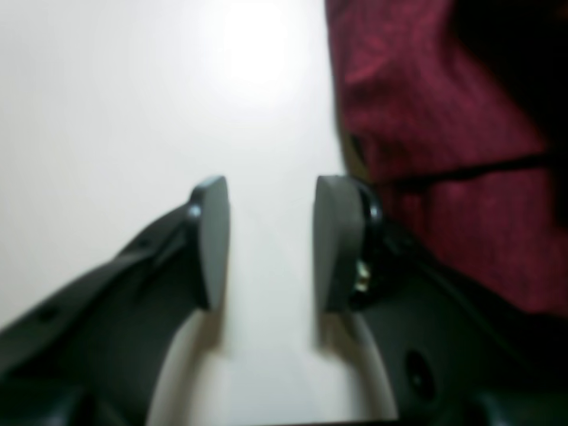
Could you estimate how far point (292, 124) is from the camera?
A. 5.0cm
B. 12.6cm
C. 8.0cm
B.
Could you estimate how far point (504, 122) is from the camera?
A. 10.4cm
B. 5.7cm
A.
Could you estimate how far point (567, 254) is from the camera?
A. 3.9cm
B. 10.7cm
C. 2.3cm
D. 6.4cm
B.
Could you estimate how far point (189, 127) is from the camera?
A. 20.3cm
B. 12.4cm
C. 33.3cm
B.
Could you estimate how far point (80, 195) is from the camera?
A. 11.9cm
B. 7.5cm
A.
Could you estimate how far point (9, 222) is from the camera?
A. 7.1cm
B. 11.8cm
B.
